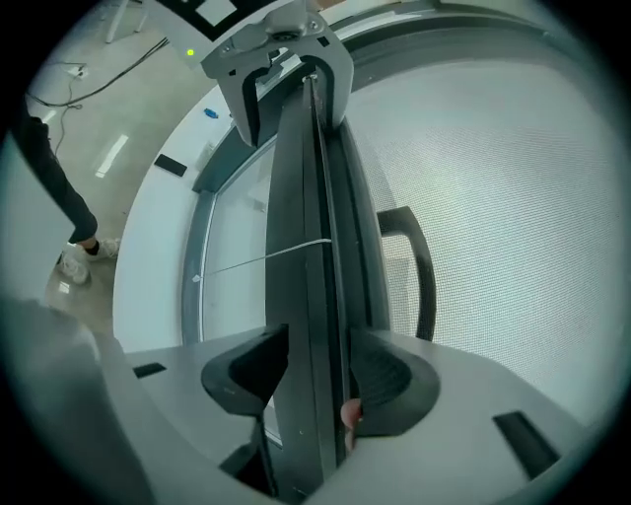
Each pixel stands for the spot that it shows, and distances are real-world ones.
Between the point at column 233, row 287 and the point at column 217, row 324, how far is it?
Around 18.3 centimetres
Range to the point at column 217, row 324?
Around 46.1 centimetres
Estimate the distance that separates the point at column 240, row 277 and the point at column 182, row 287.
Around 34.6 centimetres
Tell me the distance from the camera to the point at column 240, row 277.
Around 42.6 centimetres
What is the direct line distance between the point at column 202, row 328 and the point at column 185, row 242?
Around 39.3 centimetres
Let me know the depth of the point at column 253, row 207.
Around 45.0 centimetres
Compute the depth of the point at column 185, row 242 in camera coordinates.
Around 54.8 centimetres
